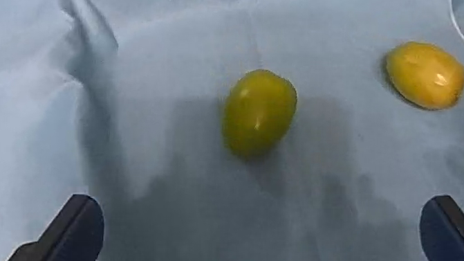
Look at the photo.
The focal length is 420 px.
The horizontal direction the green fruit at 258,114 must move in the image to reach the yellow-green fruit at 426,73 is right.
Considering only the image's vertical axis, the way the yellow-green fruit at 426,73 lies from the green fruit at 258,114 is up.
